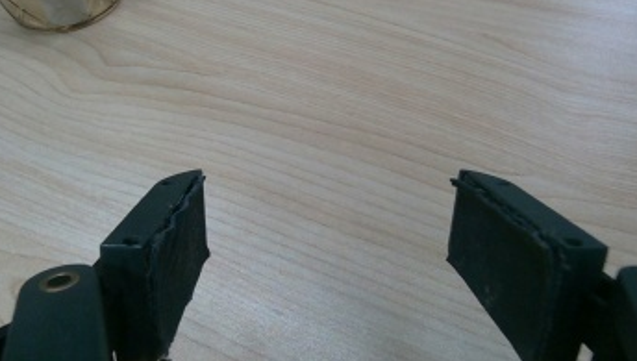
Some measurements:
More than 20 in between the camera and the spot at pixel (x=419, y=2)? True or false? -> false
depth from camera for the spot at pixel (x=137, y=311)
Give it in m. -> Around 0.068 m.
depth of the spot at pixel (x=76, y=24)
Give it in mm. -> About 235 mm from the camera.
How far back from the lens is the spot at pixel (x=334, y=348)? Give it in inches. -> The depth is 5.4 in.
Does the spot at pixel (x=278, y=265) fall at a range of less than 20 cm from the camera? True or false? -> true
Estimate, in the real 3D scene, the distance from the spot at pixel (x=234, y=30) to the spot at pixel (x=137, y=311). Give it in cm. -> They're about 20.5 cm apart.
